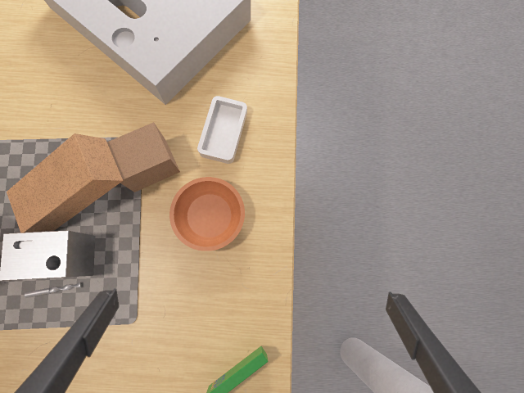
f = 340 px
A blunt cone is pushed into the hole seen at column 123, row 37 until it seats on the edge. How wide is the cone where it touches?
Around 1 inch
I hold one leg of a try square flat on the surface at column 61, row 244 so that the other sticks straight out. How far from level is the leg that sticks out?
Around 90 deg
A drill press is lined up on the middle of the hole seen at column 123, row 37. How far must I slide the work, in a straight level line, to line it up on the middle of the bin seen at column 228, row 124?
Around 6 inches
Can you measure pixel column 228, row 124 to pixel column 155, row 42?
Around 5 inches
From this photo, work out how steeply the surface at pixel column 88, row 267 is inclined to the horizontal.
Around 90 deg
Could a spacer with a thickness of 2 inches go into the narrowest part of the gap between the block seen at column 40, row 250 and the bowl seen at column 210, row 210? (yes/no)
Yes
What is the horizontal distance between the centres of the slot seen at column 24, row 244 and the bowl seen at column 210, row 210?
Around 7 inches
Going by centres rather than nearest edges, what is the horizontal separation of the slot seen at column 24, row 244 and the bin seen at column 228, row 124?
Around 9 inches
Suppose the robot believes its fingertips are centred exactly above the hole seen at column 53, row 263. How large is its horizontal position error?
Around 7 inches
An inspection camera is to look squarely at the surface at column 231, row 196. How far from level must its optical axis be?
Around 33 deg
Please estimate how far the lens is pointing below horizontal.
Around 78 deg
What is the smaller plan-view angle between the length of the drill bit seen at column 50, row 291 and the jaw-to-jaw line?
Around 11 deg
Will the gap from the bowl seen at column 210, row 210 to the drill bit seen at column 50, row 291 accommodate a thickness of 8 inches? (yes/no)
No
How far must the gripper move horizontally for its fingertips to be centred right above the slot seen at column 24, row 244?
Around 9 inches
